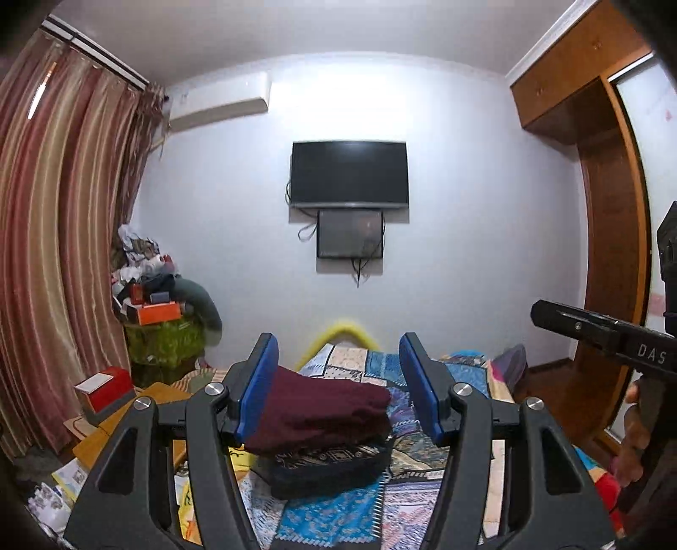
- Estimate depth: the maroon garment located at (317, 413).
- 38 centimeters
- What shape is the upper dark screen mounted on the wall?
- It is a wide rectangle.
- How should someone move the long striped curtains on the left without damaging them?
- Hold the fabric gently and slide it along the rail without yanking.
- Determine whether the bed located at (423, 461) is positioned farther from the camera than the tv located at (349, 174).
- no
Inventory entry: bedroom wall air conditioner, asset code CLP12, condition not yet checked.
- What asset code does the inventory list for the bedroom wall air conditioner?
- The asset code listed is CLP12.
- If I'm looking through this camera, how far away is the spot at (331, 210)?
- 149 centimeters
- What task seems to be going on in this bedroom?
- Someone seems to be folding or stacking clothes on the bed with hand-held grippers.
